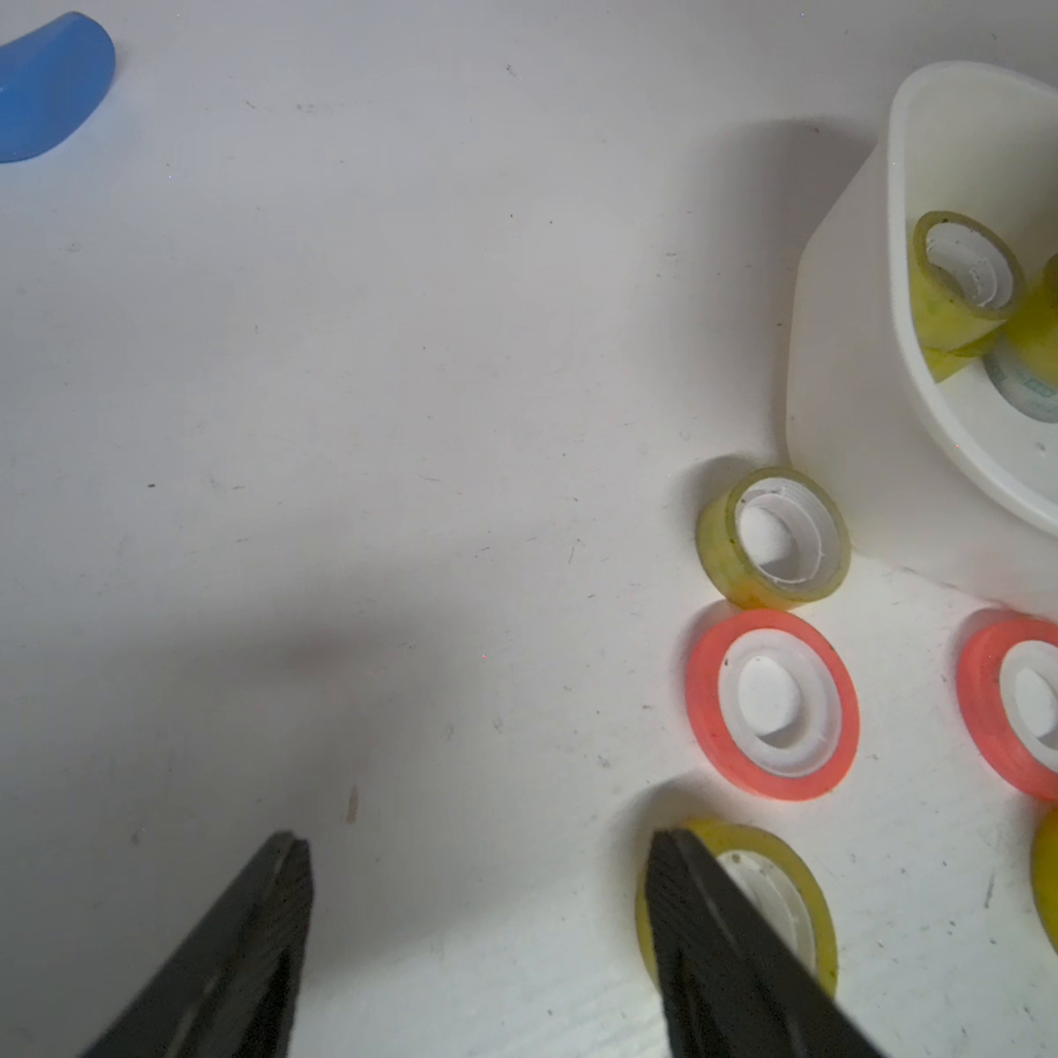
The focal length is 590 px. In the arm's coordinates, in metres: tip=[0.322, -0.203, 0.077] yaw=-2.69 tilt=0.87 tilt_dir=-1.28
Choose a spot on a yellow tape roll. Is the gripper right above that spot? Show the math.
Yellow tape roll: pixel (772, 875)
Where the gripper would land: (437, 822)
Offset right in the image ≈ 0.086 m
Offset up in the image ≈ -0.012 m
Image right, in the arm's axes = (cos(yaw), sin(yaw)) = (cos(-2.69), sin(-2.69)) = (-0.900, -0.436)
Image up, in the arm's axes = (-sin(yaw), cos(yaw)) = (0.436, -0.900)
Move = offset right · image right + offset up · image up = 0.086 · (-0.900, -0.436) + (-0.012) · (0.436, -0.900) = (-0.083, -0.027) m
Target = tip + move = (0.322, -0.203) + (-0.083, -0.027) = (0.239, -0.230) m
Distance to move = √((-0.083)² + (-0.027)²) = 0.087 m
Lined up (within 0.02 m)? 0.087 ≥ 0.02, so no
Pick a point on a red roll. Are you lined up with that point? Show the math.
Red roll: pixel (1049, 729)
Where the gripper would land: (437, 822)
Offset right in the image ≈ 0.203 m
Offset up in the image ≈ 0.024 m
Image right, in the arm's axes = (cos(yaw), sin(yaw)) = (cos(-2.69), sin(-2.69)) = (-0.900, -0.436)
Image up, in the arm's axes = (-sin(yaw), cos(yaw)) = (0.436, -0.900)
Move = offset right · image right + offset up · image up = 0.203 · (-0.900, -0.436) + 0.024 · (0.436, -0.900) = (-0.172, -0.110) m
Target = tip + move = (0.322, -0.203) + (-0.172, -0.110) = (0.150, -0.313) m
Distance to move = √((-0.172)² + (-0.110)²) = 0.204 m
Lined up (within 0.02 m)? 0.204 ≥ 0.02, so no
